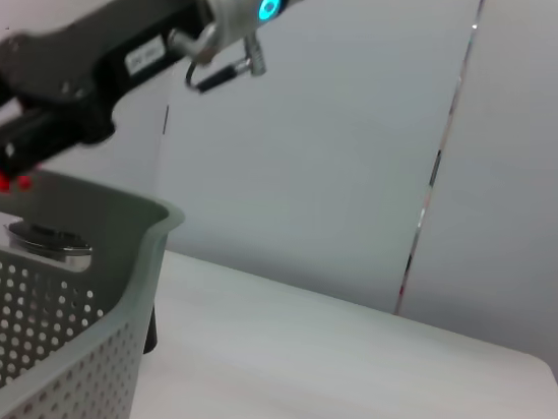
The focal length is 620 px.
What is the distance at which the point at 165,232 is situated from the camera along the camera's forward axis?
328mm

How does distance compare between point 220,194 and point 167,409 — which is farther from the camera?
point 220,194

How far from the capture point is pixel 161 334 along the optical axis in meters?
0.64

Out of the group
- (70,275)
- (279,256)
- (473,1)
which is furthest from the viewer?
(279,256)

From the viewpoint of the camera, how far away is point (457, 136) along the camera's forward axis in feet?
2.80

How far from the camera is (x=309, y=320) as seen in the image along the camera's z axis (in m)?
0.76

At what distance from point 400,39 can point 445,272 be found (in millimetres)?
329

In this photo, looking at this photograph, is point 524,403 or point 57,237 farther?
point 524,403

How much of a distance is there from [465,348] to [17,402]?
66.3 centimetres

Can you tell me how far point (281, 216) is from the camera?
35.99 inches

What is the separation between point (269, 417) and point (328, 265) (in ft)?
1.33

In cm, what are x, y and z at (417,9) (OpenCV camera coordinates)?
(18.3, -26.5, 83.3)

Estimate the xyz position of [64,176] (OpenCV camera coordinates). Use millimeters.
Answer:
(-142, -22, 408)

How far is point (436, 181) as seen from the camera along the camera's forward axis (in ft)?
2.85

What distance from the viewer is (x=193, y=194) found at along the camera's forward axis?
0.93m

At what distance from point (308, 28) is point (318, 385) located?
1.622ft

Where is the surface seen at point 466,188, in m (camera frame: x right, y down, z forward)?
(0.257, -0.029, 0.862)

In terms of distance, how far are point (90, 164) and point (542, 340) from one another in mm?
652

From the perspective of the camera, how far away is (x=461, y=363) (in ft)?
2.41

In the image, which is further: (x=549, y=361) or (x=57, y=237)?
(x=549, y=361)

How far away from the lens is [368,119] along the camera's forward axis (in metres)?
0.87

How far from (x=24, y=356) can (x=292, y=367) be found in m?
0.28

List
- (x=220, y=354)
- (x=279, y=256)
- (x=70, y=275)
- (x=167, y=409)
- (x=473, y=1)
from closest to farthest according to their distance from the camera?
(x=70, y=275)
(x=167, y=409)
(x=220, y=354)
(x=473, y=1)
(x=279, y=256)
